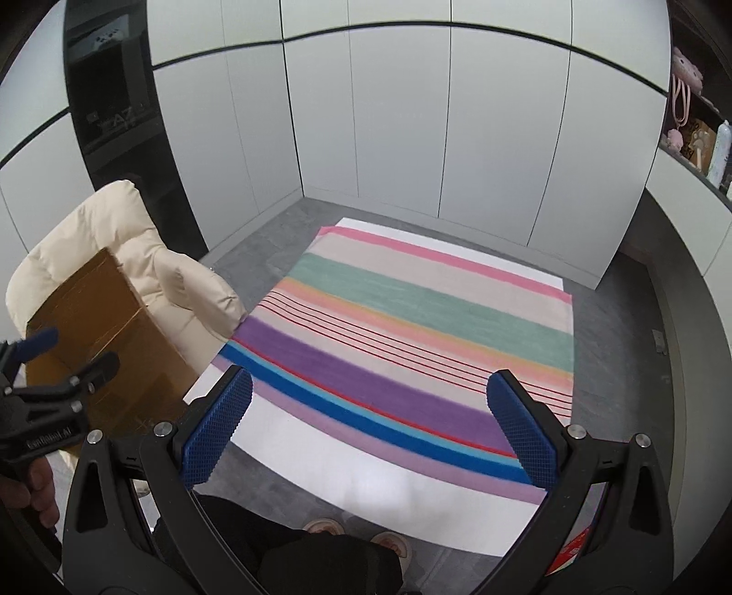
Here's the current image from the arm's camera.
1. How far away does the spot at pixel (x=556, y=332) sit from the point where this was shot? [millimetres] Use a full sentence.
Looking through the camera, the spot at pixel (x=556, y=332) is about 424 millimetres away.
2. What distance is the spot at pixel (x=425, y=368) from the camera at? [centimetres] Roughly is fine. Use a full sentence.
Relative to the camera, the spot at pixel (x=425, y=368) sits at a depth of 40 centimetres.
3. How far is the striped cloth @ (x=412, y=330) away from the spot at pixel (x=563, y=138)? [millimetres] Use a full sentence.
Going straight from the striped cloth @ (x=412, y=330) to the spot at pixel (x=563, y=138) covers 1007 millimetres.
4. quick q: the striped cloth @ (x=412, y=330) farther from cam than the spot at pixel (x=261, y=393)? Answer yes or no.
yes
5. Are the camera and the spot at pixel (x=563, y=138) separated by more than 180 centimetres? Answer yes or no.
no
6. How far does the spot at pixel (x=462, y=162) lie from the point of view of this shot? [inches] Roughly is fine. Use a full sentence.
The spot at pixel (x=462, y=162) sits 44 inches from the camera.
